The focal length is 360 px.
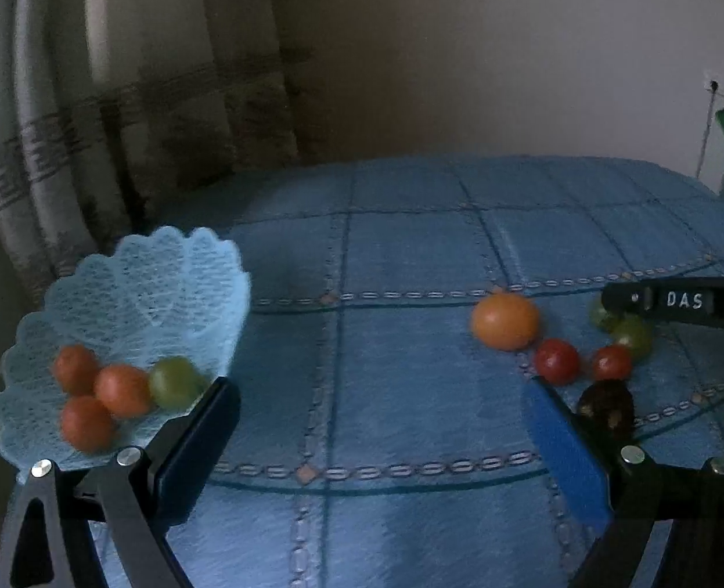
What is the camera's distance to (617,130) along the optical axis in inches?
36.51

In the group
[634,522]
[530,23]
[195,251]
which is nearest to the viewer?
[634,522]

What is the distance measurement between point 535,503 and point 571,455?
0.100 m

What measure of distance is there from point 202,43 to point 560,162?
575 mm

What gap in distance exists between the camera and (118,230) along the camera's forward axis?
0.313 metres

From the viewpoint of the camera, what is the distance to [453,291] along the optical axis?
26.5cm

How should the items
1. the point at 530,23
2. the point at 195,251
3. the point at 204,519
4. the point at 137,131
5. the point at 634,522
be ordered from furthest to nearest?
the point at 530,23
the point at 137,131
the point at 195,251
the point at 204,519
the point at 634,522

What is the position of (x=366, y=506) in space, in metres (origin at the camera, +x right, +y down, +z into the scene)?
(0.001, 0.103, 0.153)

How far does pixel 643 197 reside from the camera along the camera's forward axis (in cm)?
36.3

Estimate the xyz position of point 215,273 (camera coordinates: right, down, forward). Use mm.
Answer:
(-104, -14, 239)

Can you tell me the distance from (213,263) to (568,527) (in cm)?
27.2

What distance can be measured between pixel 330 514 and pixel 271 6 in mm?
803

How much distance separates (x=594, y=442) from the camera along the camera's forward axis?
0.069 meters

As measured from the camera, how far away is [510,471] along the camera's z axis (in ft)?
0.520

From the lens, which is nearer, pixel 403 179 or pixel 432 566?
pixel 432 566

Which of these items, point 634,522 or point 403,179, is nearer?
point 634,522

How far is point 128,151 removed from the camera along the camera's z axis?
0.334m

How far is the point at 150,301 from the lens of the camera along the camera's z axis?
259mm

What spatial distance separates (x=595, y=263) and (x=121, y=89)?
1.738 ft

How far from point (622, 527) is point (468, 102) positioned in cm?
117.3

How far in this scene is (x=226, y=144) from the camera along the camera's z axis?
1.732ft

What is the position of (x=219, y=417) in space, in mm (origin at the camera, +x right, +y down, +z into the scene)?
(-41, 35, 94)

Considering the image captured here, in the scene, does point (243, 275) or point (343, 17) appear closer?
point (243, 275)
